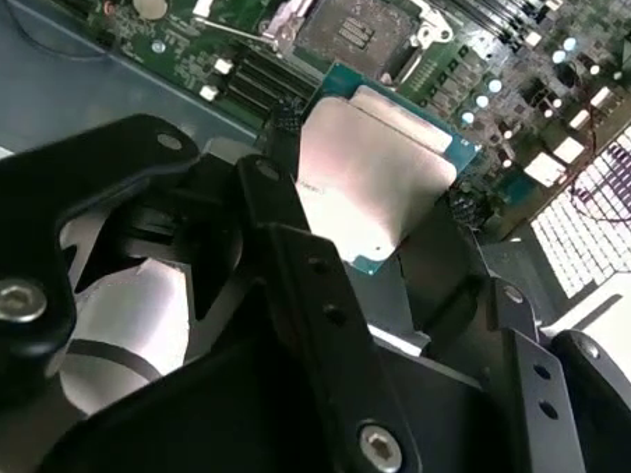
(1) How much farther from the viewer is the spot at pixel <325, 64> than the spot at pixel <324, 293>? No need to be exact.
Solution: approx. 262 millimetres
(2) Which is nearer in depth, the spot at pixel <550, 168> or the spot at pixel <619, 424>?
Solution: the spot at pixel <619, 424>
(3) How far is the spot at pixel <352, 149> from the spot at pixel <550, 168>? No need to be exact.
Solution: approx. 257 millimetres
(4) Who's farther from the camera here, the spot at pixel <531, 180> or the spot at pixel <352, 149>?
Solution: the spot at pixel <531, 180>
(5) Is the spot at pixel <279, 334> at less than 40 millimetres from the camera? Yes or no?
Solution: no
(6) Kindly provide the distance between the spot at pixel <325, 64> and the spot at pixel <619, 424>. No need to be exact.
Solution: approx. 289 millimetres
